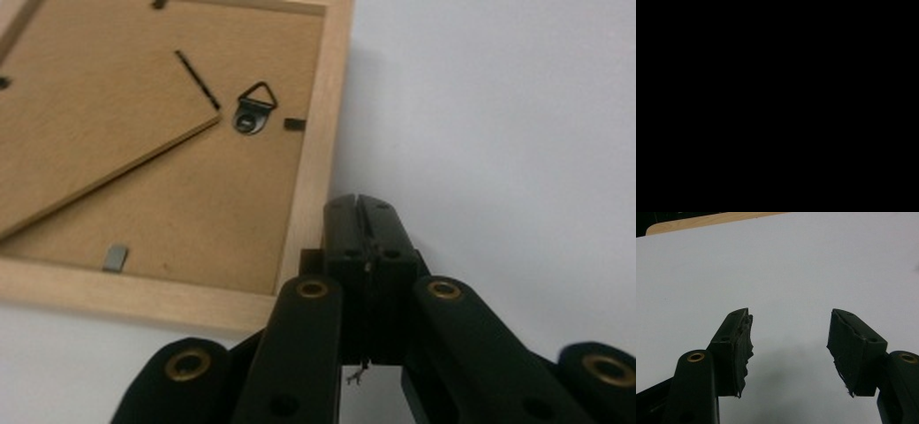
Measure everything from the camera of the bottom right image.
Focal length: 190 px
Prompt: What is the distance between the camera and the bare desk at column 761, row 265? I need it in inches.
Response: 9.7

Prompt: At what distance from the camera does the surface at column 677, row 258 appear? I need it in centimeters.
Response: 26.0

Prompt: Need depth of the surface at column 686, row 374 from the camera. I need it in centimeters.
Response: 6.2

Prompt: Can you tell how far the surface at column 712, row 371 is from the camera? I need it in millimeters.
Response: 64

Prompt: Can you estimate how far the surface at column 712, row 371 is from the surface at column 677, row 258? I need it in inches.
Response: 9.8

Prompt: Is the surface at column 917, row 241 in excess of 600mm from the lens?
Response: no

